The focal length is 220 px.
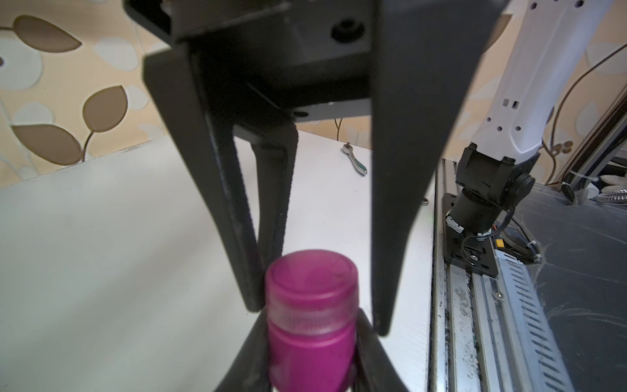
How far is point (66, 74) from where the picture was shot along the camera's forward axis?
0.428 m

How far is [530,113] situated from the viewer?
25.8 cm

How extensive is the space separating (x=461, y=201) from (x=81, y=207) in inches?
25.02

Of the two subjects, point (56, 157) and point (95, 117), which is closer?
point (56, 157)

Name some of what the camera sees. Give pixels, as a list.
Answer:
- paint jar [312, 352]

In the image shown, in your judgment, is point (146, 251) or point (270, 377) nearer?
point (270, 377)

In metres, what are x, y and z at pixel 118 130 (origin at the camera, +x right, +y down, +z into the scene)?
(-0.473, -0.146, 0.529)

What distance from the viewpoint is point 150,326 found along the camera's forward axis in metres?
0.229

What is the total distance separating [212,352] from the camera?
216 millimetres

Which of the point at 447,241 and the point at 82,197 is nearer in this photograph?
the point at 447,241

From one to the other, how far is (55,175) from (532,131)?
2.586ft

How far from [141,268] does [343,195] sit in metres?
0.341

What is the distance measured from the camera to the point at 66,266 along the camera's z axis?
275 mm

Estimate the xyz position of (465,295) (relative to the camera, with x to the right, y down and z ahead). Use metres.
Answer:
(0.206, 0.127, 0.293)

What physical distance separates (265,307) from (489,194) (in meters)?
0.367

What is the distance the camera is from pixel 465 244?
34.5cm

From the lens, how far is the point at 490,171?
0.314 m

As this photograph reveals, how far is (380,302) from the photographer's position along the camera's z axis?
3.02 inches
